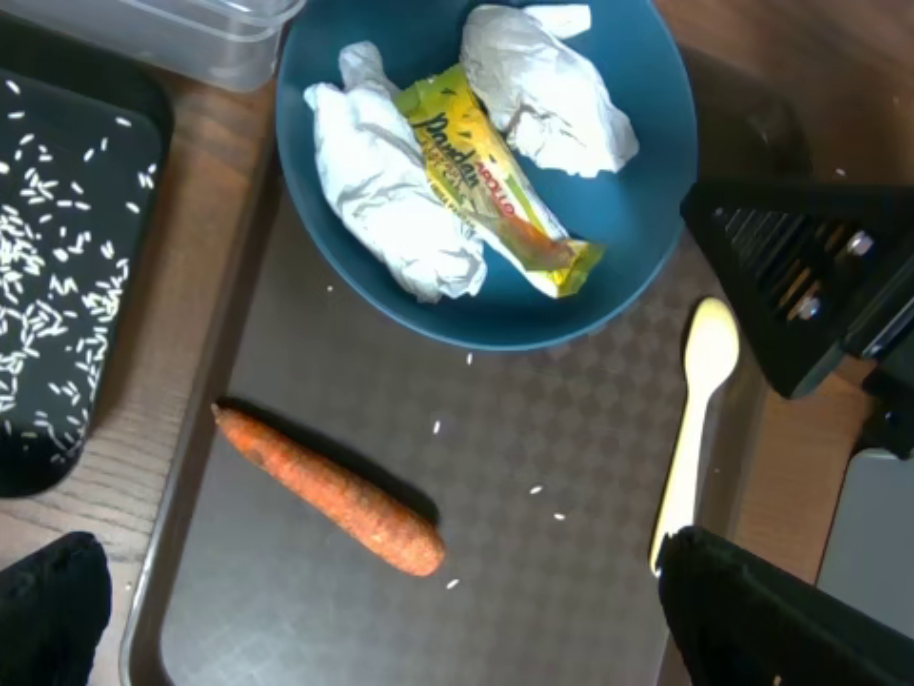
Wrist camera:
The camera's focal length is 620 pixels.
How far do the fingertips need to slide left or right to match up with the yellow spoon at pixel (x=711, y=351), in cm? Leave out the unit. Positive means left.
-18.7
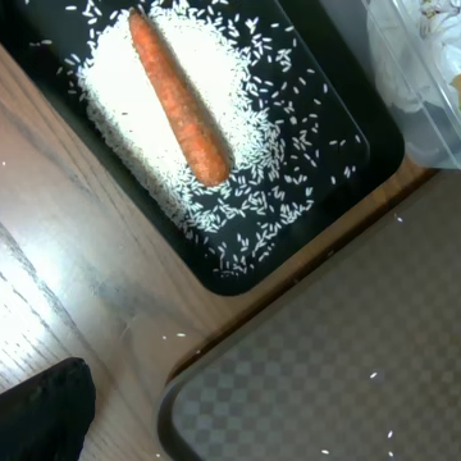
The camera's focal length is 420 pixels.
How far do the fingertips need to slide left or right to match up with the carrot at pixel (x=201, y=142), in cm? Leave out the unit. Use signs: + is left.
5.9
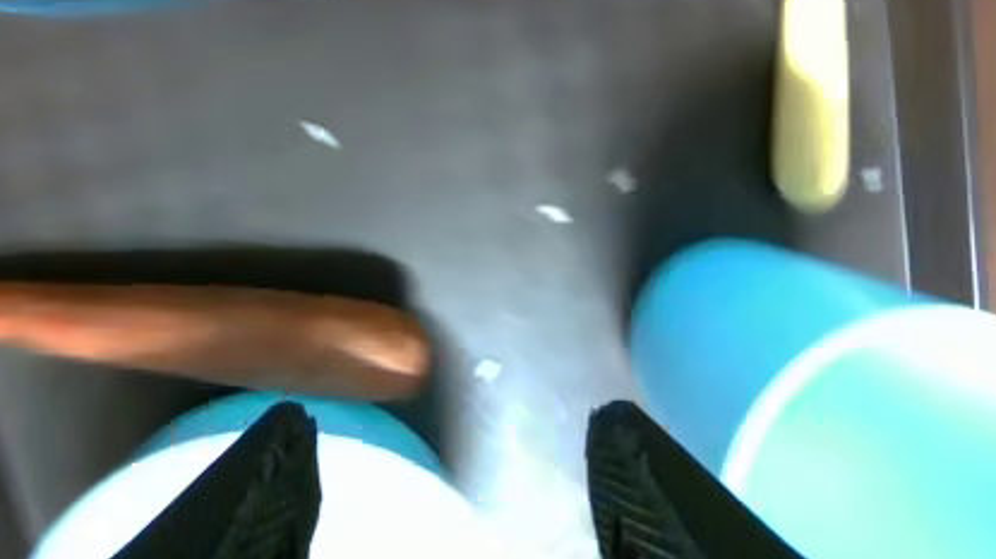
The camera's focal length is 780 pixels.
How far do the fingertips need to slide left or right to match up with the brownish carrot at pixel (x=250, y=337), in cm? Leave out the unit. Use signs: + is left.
4.8
